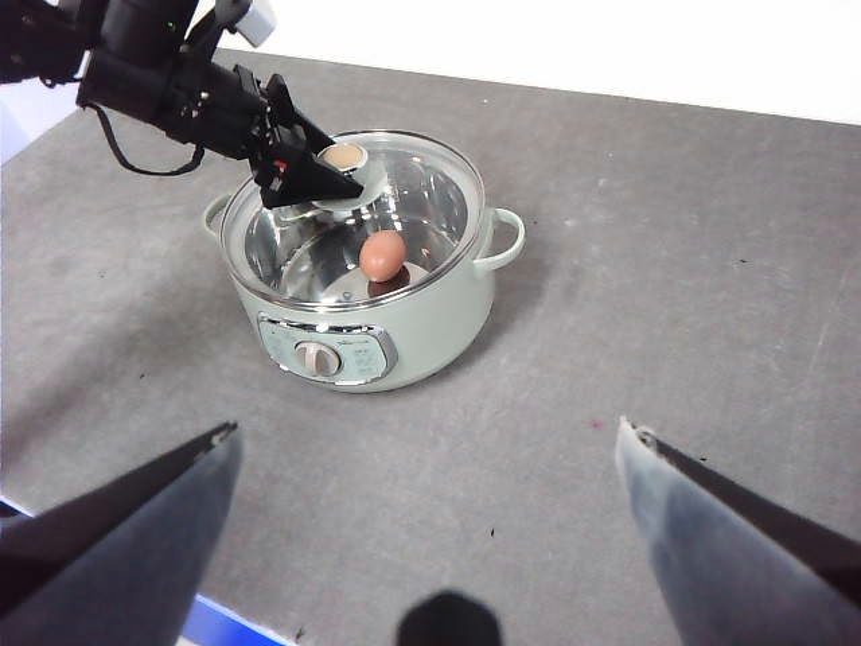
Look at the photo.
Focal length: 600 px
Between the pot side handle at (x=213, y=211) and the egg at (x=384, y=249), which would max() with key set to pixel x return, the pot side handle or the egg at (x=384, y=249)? the egg
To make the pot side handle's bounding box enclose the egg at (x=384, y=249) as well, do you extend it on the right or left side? right
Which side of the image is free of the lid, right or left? right
